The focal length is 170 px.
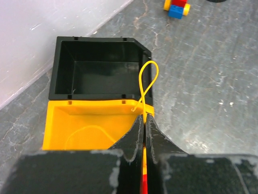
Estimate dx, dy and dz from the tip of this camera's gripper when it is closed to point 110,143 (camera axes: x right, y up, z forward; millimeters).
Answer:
(-50, -72, 201)

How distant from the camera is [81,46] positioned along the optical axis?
34.6cm

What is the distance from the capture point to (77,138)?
35.2 centimetres

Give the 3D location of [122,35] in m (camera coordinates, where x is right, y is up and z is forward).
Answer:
(-0.015, 0.146, 0.419)

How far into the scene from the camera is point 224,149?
0.346 meters

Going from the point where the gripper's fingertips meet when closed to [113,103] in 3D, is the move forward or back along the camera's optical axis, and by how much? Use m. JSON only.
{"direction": "forward", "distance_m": 0.147}

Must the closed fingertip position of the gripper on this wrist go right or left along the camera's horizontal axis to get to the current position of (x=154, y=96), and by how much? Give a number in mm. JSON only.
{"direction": "right", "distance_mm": 44}

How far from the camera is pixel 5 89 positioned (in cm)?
35.6

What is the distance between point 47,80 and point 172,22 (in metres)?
0.324

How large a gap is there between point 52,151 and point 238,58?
1.571ft

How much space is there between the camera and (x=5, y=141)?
358 millimetres

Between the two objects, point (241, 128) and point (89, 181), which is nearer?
point (89, 181)

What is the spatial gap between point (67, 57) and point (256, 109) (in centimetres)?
42.6

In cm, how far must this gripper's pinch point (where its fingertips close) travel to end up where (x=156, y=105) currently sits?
22.9

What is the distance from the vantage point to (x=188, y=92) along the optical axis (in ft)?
1.248

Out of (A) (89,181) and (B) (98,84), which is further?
(B) (98,84)

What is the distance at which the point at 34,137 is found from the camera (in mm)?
359

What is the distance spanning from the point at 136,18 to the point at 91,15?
11.1 centimetres

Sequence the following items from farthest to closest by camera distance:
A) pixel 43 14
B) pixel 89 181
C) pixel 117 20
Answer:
pixel 117 20 > pixel 43 14 > pixel 89 181

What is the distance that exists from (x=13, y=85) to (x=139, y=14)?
0.322 m

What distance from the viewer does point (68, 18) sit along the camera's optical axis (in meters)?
0.344

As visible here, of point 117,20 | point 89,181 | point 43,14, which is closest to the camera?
point 89,181

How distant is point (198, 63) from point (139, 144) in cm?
36.6

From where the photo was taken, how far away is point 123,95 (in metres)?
0.299

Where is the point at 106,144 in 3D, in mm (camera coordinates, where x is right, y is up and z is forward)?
(-44, -94, 349)

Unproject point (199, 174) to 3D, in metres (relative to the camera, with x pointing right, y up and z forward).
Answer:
(0.013, -0.014, 0.030)

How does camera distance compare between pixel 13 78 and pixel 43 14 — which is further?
pixel 13 78
